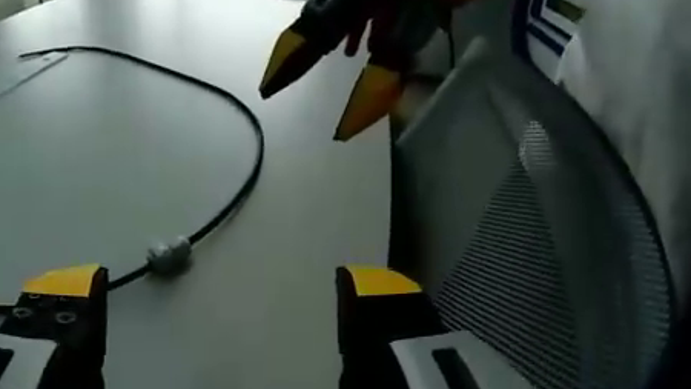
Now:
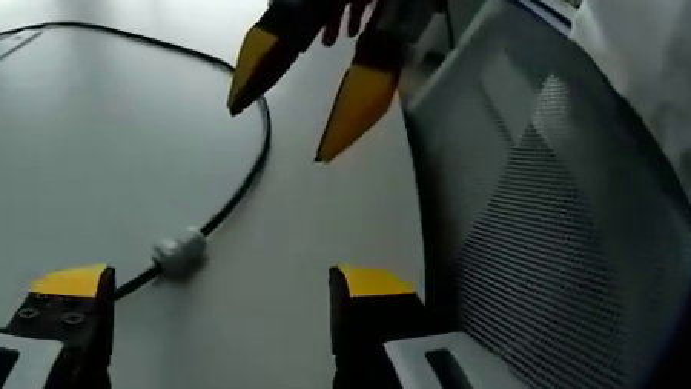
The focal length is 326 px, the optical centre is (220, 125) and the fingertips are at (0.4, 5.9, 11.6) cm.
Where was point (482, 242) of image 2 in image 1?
[451, 267]
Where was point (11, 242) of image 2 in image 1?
[30, 239]
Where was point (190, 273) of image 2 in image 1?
[177, 274]
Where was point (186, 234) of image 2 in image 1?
[176, 240]
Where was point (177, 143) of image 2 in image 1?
[182, 165]
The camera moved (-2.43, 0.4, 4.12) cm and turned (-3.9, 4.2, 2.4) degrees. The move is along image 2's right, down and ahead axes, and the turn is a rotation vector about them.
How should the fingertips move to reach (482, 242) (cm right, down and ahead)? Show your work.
Match in image 1: (451, 267)
Lens distortion: too large to triangulate
Depth by eye ≈ 16.3 cm
Right of the camera ≈ 18.5 cm
Down from the camera ≈ 8.2 cm
From the fingertips = (right, down, depth) - fingertips = (18.5, 8.2, 16.3) - (0.4, 5.9, 11.6) = (18.1, 2.3, 4.7) cm
Between the fingers? no
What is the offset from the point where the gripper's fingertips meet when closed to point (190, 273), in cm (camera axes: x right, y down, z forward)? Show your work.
Match in image 1: (177, 274)
Lens distortion: small
Corrected for the turn = (177, 274) rotated by (3.9, -4.2, -2.4) degrees = (160, 252)
Parallax in x = 160 - 190 = -30 px
Pixels from centre = 160 - 220 = -60 px
Depth = (focal length * move right - pixels from centre * move ahead) / parallax = (326 * (-2.43) - (-60) * 4.12) / (-30) = (-792.18 - (-247.2)) / (-30) = -544.98 / (-30) = 18.2 cm
Right of the camera ≈ -1.8 cm
Down from the camera ≈ 8.9 cm
From the fingertips = (right, down, depth) - fingertips = (-1.8, 8.9, 18.2) - (0.4, 5.9, 11.6) = (-2.2, 3.0, 6.6) cm
Between the fingers? no
